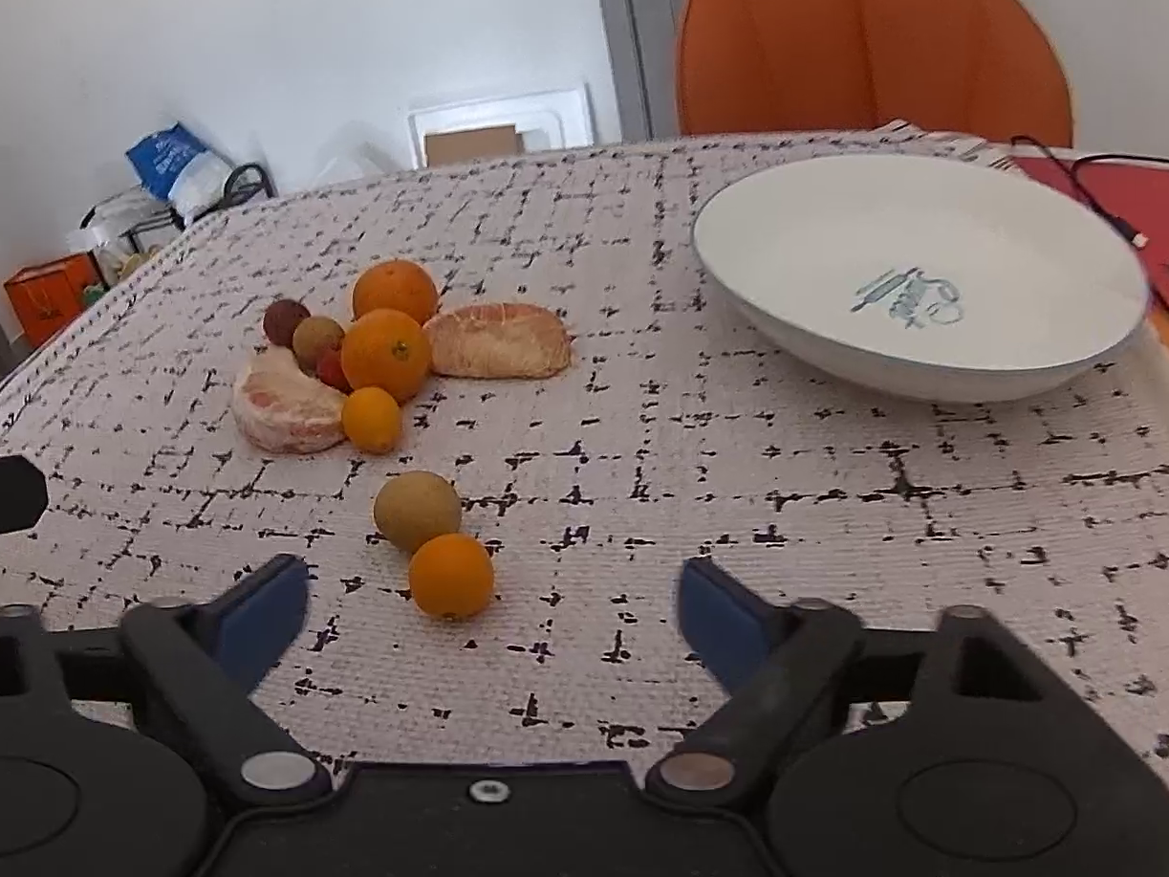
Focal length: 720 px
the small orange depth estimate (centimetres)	19
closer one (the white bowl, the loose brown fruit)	loose brown fruit
